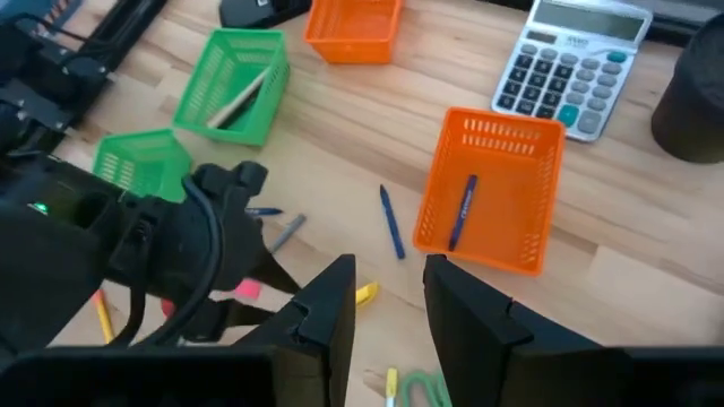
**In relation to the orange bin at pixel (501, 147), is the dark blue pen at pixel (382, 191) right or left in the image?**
left

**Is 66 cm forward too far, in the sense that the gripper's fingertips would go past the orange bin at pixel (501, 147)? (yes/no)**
yes

